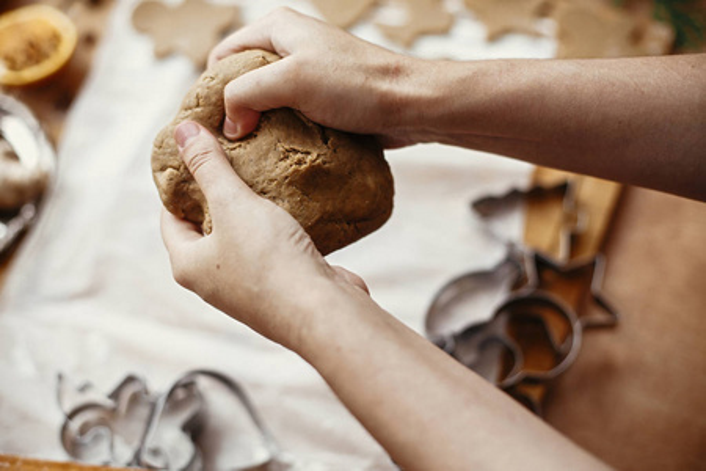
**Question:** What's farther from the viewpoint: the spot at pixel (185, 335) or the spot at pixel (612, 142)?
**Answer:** the spot at pixel (185, 335)

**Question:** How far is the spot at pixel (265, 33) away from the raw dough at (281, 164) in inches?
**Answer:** 3 inches

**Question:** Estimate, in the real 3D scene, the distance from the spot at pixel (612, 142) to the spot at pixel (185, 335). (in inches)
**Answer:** 15 inches

